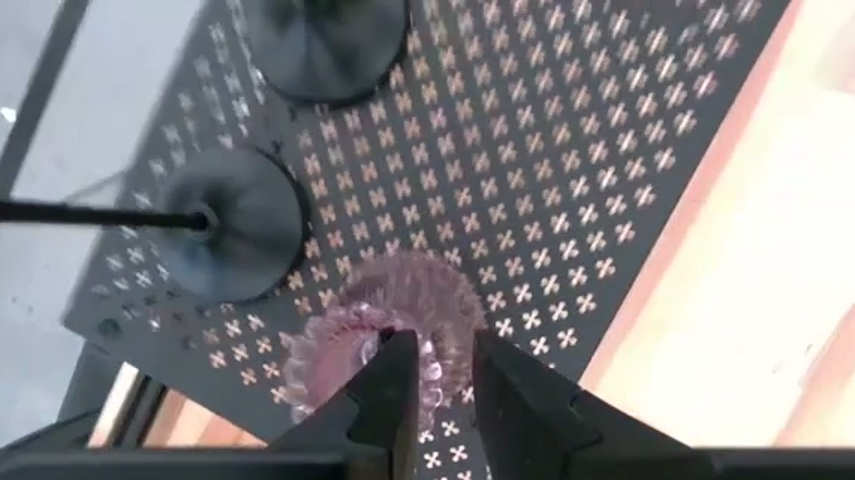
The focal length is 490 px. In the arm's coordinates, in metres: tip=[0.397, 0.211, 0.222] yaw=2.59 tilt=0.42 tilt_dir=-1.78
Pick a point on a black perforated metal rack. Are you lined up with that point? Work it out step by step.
Black perforated metal rack: pixel (511, 162)
Where the gripper would land: (462, 326)
Gap right in the image ≈ 0.020 m
Gap up in the image ≈ 0.067 m
Image right, in the arm's axes = (cos(yaw), sin(yaw)) = (cos(2.59), sin(2.59)) = (-0.852, 0.524)
Image up, in the arm's axes = (-sin(yaw), cos(yaw)) = (-0.524, -0.852)
Move = gap right × image right + gap up × image up = 0.020 × (-0.852, 0.524) + 0.067 × (-0.524, -0.852) = (-0.052, -0.047) m
New position = tip + move = (0.397, 0.211) + (-0.052, -0.047) = (0.345, 0.164) m
Distance to move = √((-0.052)² + (-0.047)²) = 0.070 m
Lined up (within 0.02 m)? 0.070 ≥ 0.02, so no
